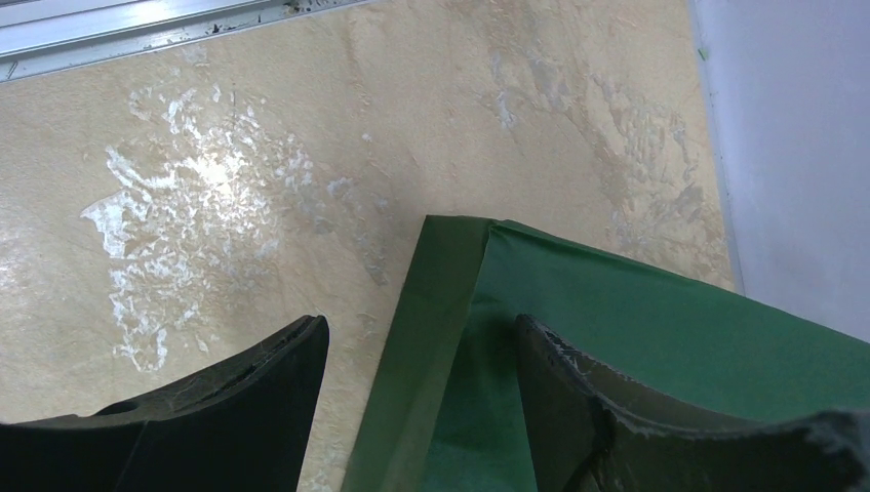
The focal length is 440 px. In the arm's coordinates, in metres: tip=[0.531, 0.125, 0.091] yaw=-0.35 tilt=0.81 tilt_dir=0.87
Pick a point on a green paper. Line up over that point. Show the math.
Green paper: pixel (750, 363)
Spot straight below the gripper: (373, 286)
Gap right in the picture ≈ 0.161 m
Gap up in the picture ≈ -0.033 m
Picture right, in the arm's axes = (cos(yaw), sin(yaw)) = (cos(-0.35), sin(-0.35)) = (0.939, -0.343)
Picture up, in the arm's axes = (-sin(yaw), cos(yaw)) = (0.343, 0.939)
Move = gap right × picture right + gap up × picture up = 0.161 × (0.939, -0.343) + (-0.033) × (0.343, 0.939) = (0.140, -0.086) m
New position = tip + move = (0.531, 0.125) + (0.140, -0.086) = (0.671, 0.039) m
Length of the move = √(0.140² + (-0.086)²) = 0.164 m
Already lined up (within 0.02 m)? 0.164 ≥ 0.02, so no
